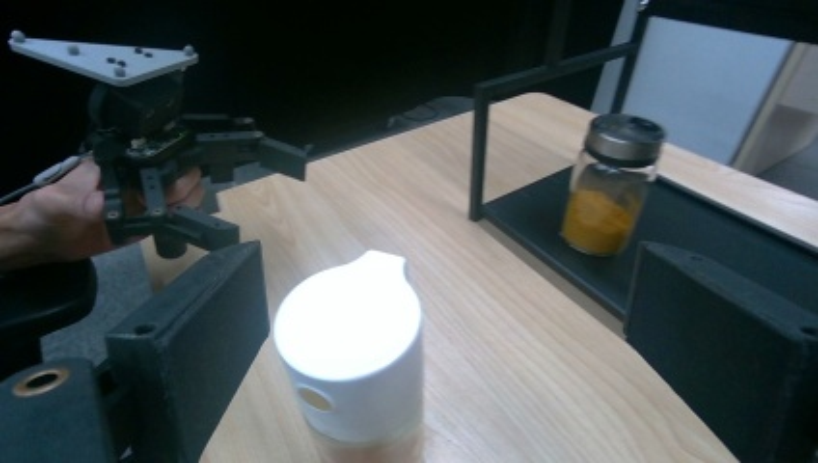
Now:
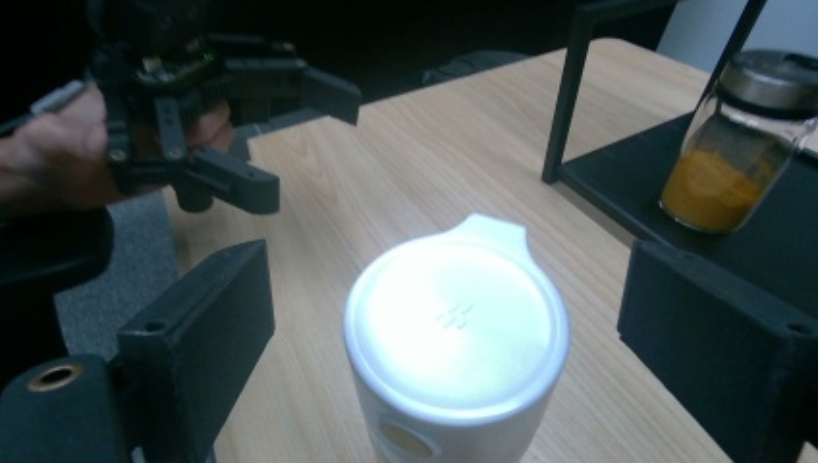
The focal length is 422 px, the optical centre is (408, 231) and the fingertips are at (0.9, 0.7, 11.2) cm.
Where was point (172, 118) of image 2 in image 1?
[154, 183]
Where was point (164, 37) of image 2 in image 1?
[149, 122]
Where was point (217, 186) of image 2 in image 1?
[191, 234]
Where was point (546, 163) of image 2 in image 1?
[471, 204]
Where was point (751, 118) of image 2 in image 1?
[611, 167]
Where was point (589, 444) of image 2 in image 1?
[492, 427]
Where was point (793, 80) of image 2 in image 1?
[630, 139]
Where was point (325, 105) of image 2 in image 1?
[278, 166]
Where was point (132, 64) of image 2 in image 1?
[122, 144]
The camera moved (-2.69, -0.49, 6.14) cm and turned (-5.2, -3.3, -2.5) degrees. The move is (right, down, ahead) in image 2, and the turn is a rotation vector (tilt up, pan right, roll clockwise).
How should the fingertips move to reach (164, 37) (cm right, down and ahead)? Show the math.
Same point in image 1: (149, 122)
Lens distortion: small
Corrected for the turn = (149, 122) rotated by (5.2, 3.3, 2.5) degrees = (180, 74)
Parallax in y = 74 - 37 = 37 px
Pixels from centre = 74 - 231 = -157 px
Depth = (focal length · move down - pixels from centre · move ahead) / parallax = (422 · (-0.49) - (-157) · 6.14) / 37 = (-206.78 - (-963.98)) / 37 = 757.2 / 37 = 20.5 cm
Right of the camera ≈ -12.0 cm
Down from the camera ≈ -9.6 cm
From the fingertips = (right, down, depth) - fingertips = (-12.0, -9.6, 20.5) - (0.9, 0.7, 11.2) = (-12.9, -10.3, 9.3) cm
Would the fingertips close on that exact spot? no
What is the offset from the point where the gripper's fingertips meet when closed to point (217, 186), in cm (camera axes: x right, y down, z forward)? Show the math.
Same point in image 1: (191, 234)
Lens distortion: small
Corrected for the turn = (191, 234) rotated by (5.2, 3.3, 2.5) degrees = (221, 187)
Parallax in x = 221 - 217 = 4 px, too small to triangulate
Estimated depth ≈ 19.5 cm
Right of the camera = (x - centre x) · depth / focal length = (217 - 408) · 19.5 / 422 = -8.8 cm
Down from the camera = (y - centre y) · depth / focal length = (186 - 231) · 19.5 / 422 = -2.1 cm
From the fingertips = (right, down, depth) - fingertips = (-8.8, -2.1, 19.5) - (0.9, 0.7, 11.2) = (-9.7, -2.8, 8.3) cm
Would the fingertips close on that exact spot? no
